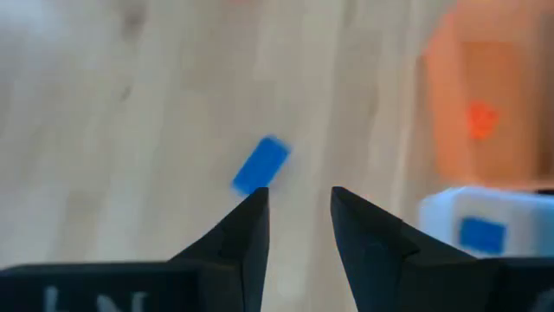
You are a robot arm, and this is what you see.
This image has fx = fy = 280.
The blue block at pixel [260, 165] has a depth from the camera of 300 mm.
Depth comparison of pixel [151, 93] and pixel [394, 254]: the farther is pixel [151, 93].
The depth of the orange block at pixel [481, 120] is 300 mm.
